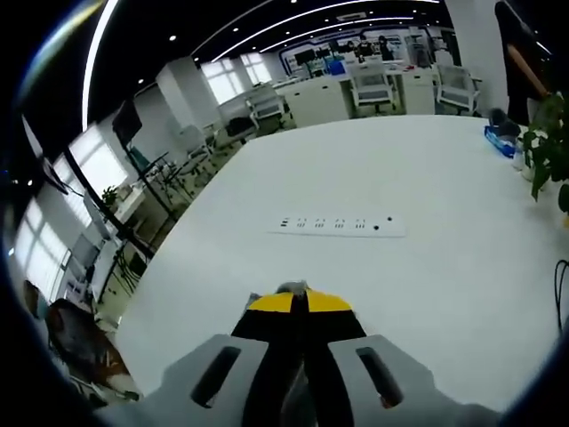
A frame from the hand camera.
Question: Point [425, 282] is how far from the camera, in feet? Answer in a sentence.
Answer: The camera depth at point [425, 282] is 0.8 ft.

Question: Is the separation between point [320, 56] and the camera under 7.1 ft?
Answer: No

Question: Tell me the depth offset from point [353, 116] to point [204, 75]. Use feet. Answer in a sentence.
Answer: Relative to point [353, 116], point [204, 75] is further back by 4.8 ft.

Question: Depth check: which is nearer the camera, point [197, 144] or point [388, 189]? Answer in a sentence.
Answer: Looking at point [197, 144] and point [388, 189], what sits nearer the lens is point [388, 189].

